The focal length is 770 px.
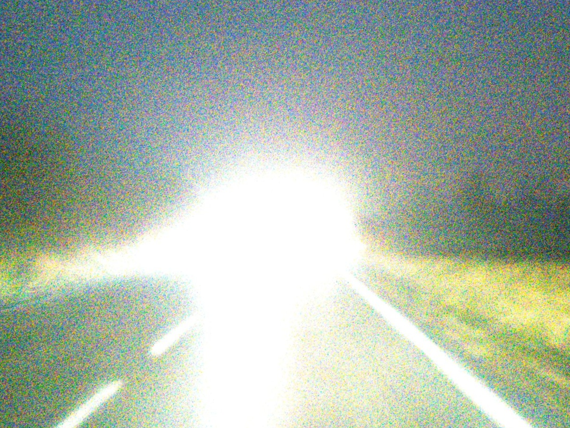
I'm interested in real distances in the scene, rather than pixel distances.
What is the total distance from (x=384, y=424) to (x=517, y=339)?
6.63 metres

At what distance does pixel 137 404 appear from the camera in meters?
6.75

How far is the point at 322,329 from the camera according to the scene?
1181cm

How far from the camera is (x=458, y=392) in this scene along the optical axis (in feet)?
24.8

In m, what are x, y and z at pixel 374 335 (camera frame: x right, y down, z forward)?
(1.33, 1.72, 11.36)

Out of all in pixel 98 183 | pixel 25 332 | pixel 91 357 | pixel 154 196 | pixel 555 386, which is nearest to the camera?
pixel 555 386

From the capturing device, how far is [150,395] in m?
7.16

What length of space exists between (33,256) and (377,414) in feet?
78.1

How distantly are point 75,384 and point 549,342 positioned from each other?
8.24 meters

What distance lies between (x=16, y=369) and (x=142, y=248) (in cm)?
3711

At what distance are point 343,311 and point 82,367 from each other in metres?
6.78

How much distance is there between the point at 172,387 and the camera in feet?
24.5

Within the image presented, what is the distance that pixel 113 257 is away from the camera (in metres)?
38.1

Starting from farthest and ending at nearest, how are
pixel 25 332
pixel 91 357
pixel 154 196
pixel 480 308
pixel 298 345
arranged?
pixel 154 196
pixel 480 308
pixel 25 332
pixel 298 345
pixel 91 357

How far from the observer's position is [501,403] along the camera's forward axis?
695cm

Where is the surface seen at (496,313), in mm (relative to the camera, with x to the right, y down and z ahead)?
(4529, 2031, 16207)

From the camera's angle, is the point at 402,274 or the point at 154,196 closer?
the point at 402,274

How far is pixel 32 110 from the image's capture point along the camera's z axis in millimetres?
29245

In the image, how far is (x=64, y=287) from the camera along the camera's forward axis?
20487 millimetres

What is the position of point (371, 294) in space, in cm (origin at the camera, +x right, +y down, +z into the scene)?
(215, 189, 1882)

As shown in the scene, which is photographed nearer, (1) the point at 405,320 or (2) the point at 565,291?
(1) the point at 405,320

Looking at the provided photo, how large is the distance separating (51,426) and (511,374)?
16.4ft

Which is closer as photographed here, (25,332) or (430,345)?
(430,345)
